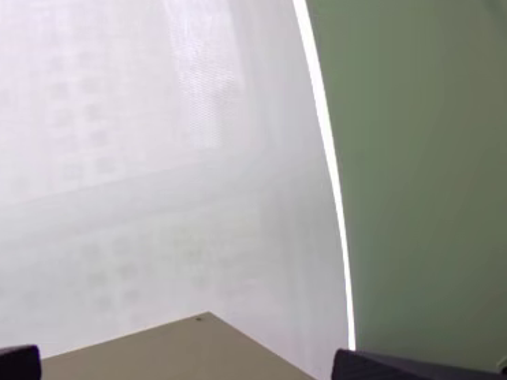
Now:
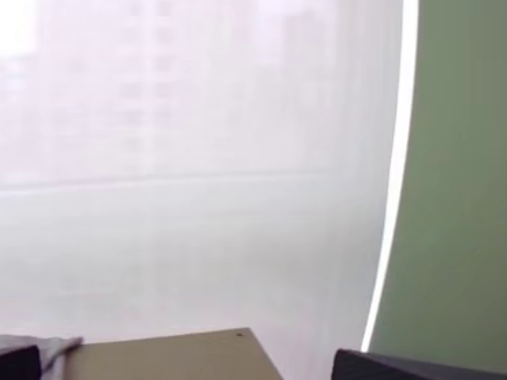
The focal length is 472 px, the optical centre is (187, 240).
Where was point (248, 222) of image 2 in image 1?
[184, 203]
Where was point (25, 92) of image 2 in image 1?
out of view
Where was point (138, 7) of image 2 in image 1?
[31, 8]
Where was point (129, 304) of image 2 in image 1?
[74, 315]
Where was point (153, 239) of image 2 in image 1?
[86, 237]
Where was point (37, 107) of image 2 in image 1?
out of view
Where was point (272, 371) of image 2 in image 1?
[244, 341]
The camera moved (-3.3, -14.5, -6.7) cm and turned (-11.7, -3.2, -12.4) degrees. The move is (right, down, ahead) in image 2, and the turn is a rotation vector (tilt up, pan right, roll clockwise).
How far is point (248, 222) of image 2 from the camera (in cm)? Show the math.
Same point in image 1: (184, 203)
Lens distortion: small
Without the rotation = (184, 203) rotated by (11.7, 3.2, 12.4) degrees = (230, 107)
Shift in y = 107 - 222 = -115 px
Pixels from centre = 107 - 240 = -133 px
Depth = (focal length × move down - pixels from centre × move ahead) / shift = (472 × (-14.5) - (-133) × (-6.7)) / (-115) = (-6844 - 891.1) / (-115) = -7735.1 / (-115) = 67.3 cm
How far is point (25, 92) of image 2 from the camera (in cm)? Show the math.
Same point in image 1: out of view, so can't triangulate
Depth by eye ≈ 53.8 cm
